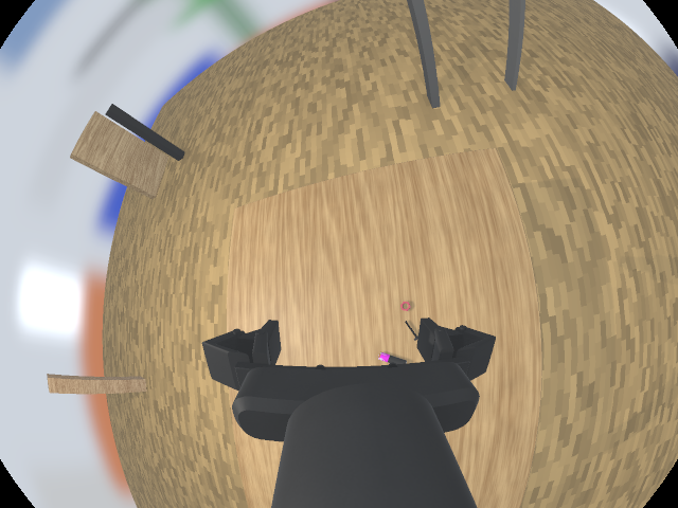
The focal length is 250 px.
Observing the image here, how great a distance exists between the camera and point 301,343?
1.585ft

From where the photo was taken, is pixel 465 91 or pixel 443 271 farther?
pixel 465 91

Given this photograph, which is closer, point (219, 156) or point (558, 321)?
point (558, 321)

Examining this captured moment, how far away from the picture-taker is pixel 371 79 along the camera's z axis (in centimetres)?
156.3

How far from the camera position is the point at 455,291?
400 mm

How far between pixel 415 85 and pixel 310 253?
5.241ft

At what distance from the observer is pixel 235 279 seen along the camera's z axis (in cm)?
59.2

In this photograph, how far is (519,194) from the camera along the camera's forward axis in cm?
100.0

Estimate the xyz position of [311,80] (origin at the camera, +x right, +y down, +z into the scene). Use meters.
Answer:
(-0.242, -1.549, 1.821)

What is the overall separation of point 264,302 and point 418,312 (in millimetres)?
339

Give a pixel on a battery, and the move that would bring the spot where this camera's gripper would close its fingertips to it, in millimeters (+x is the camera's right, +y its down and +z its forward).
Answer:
[391,359], offset (84, 129, 240)

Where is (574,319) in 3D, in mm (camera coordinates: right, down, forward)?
(1111, 307, 754)

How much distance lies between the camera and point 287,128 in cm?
173.0

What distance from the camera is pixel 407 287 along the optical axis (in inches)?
17.11

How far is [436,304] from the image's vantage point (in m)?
0.41

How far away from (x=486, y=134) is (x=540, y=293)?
3.011 feet

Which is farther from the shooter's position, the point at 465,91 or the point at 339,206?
the point at 465,91

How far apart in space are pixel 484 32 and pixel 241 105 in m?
2.57
